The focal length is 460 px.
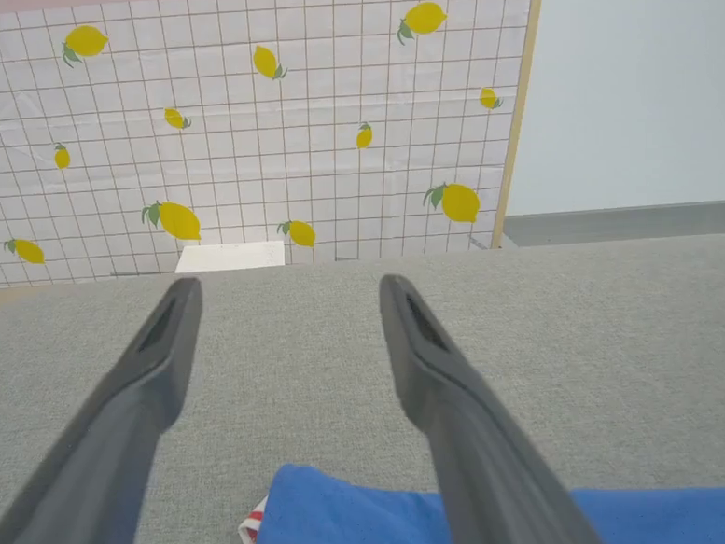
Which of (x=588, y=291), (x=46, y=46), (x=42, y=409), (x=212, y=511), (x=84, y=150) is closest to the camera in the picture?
(x=212, y=511)

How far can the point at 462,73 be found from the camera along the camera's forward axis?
80.4 centimetres

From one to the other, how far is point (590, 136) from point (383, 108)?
1.716ft

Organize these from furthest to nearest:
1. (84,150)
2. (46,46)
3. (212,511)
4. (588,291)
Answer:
(84,150)
(46,46)
(588,291)
(212,511)

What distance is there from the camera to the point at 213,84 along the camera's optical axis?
0.728 metres

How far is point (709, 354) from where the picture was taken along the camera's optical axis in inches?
13.04

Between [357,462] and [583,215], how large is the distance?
1.105 metres

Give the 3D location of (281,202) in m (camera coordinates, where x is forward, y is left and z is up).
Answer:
(0.861, 0.155, 0.133)

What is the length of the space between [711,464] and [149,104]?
2.625 feet

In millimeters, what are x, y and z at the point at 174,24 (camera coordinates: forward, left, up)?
(670, 294, 393)

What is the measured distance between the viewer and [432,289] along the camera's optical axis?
39.8 centimetres

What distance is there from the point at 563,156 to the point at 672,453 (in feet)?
3.078

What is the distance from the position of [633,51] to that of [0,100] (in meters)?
1.197

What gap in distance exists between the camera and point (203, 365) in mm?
305

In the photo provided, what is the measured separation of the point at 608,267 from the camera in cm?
43.5

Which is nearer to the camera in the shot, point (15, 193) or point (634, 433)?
point (634, 433)

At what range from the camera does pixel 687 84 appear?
106.4cm

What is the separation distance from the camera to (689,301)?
1.263ft

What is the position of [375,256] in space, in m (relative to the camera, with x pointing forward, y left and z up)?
(0.952, -0.022, 0.034)

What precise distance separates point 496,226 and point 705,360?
2.168ft

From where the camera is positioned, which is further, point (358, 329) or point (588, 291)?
point (588, 291)

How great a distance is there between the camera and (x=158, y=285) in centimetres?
41.2

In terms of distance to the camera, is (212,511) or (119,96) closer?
(212,511)
